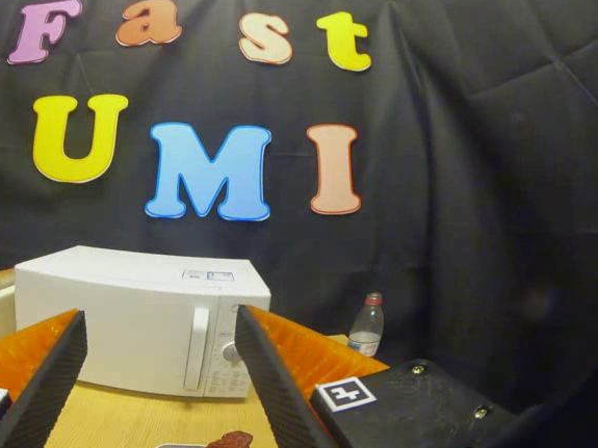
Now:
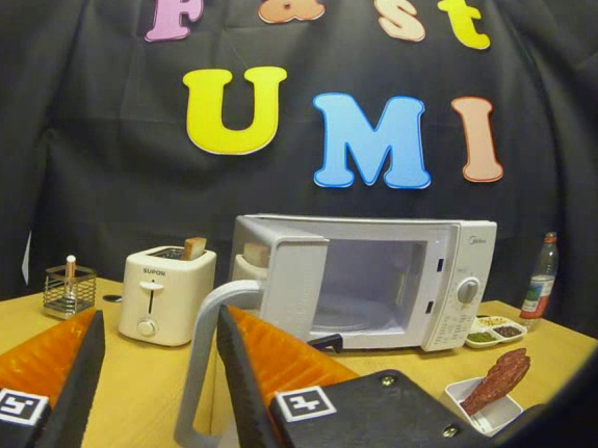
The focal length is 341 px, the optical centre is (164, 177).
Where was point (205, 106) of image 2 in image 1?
[50, 133]
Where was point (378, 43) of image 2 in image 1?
[233, 66]
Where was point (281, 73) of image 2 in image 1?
[122, 101]
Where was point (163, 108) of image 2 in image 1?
[16, 134]
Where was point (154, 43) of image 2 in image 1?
[14, 65]
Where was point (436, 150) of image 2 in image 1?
[282, 181]
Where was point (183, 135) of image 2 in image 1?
[30, 162]
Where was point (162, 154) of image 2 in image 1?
[12, 179]
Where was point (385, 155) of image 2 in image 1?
[220, 186]
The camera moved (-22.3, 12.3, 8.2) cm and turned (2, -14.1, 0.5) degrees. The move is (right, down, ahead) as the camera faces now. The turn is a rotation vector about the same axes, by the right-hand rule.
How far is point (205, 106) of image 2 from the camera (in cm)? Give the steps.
Match in image 1: (50, 133)
Lens distortion: too large to triangulate
Depth by eye ≈ 99.4 cm
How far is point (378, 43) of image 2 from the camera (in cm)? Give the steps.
Match in image 1: (233, 66)
Lens distortion: too large to triangulate
Depth by eye ≈ 85.1 cm
